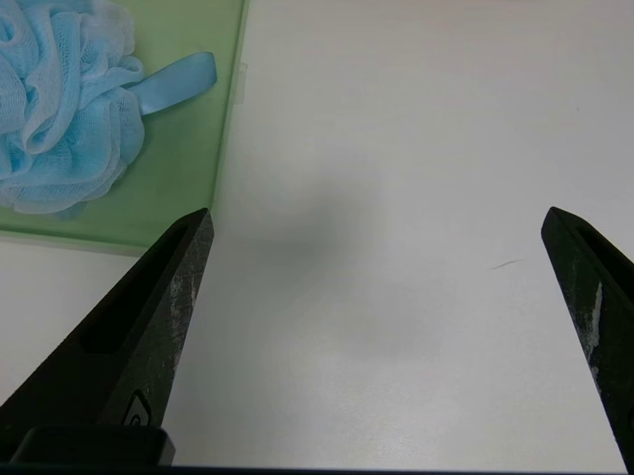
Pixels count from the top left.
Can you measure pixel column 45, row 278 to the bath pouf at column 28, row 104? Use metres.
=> 0.123 metres
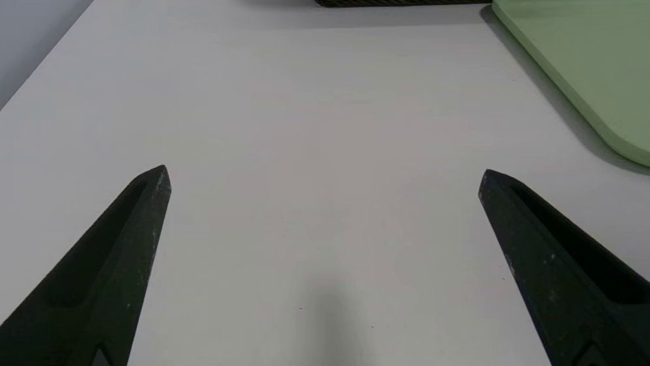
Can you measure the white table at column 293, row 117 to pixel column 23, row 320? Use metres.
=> 0.250 metres
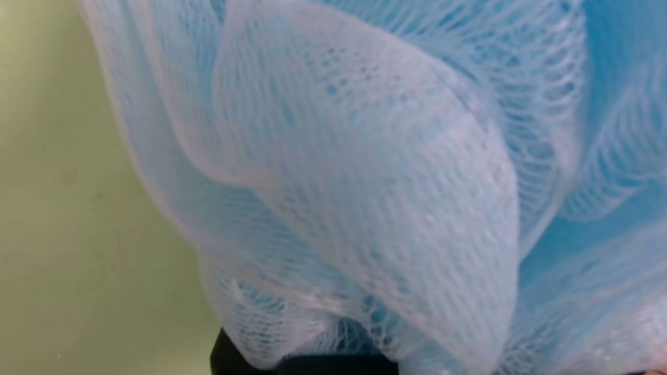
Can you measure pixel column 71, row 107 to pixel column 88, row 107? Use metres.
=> 0.007 metres
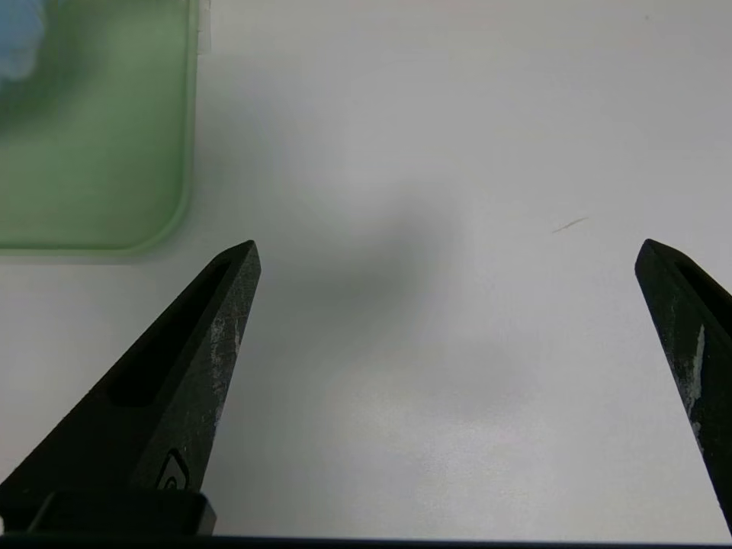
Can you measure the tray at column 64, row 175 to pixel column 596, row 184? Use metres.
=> 0.279 metres
